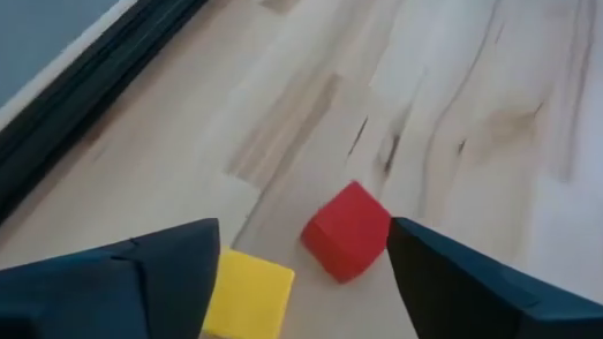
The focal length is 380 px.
<question>How far are you from the small red block located at [346, 231]? Measure from the fingertips. Answer in cm. Roughly is fine. Reply in plain English.</question>
<answer>Around 5 cm, I'd say.</answer>
<question>Relative to my fingertips, how far to the side is the small yellow block located at [247, 299]? Answer in cm. Roughly is fine. Reply in plain English.</question>
<answer>Looks like 2 cm left.</answer>
<question>up or down in the cam view to aim at the small yellow block located at [247, 299]
Reply in plain English.</question>
<answer>Move the hand down.</answer>
